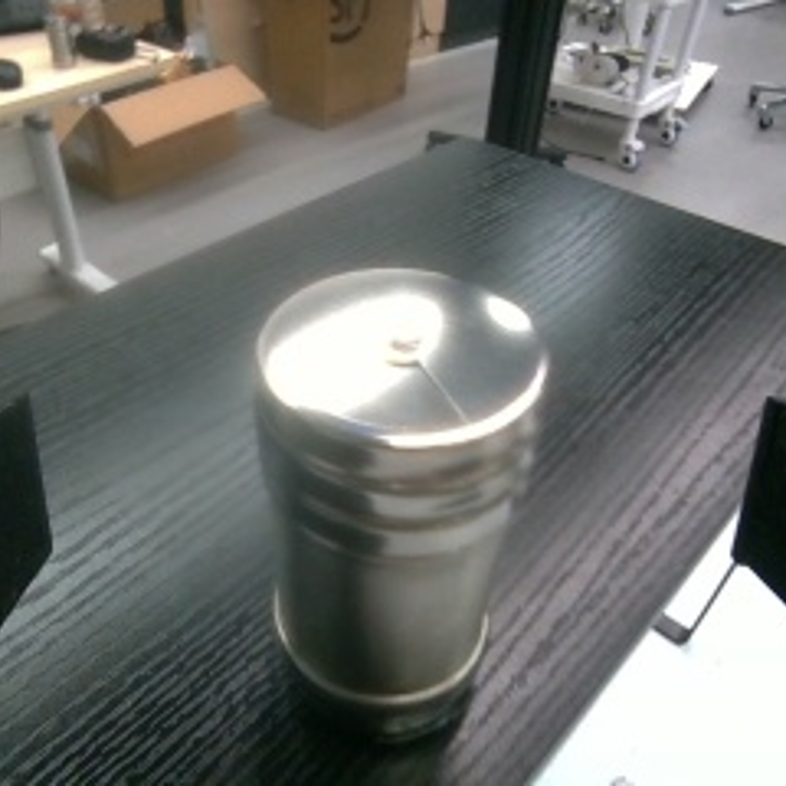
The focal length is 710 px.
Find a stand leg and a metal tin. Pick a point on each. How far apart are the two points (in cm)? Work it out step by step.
Stand leg: at (63, 253), depth ≈ 174.0 cm
Metal tin: at (401, 358), depth ≈ 9.8 cm
Gap in the image plane ≈ 72.1 cm
Depth gap = 174.0 − 9.8 = 164.2 cm
Distance = √(gap in the image plane² + depth gap²) = √(72.1² + 164.2²) = 179.3 cm
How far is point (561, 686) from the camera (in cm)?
14.5
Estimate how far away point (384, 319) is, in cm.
10.5
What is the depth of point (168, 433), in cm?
19.9
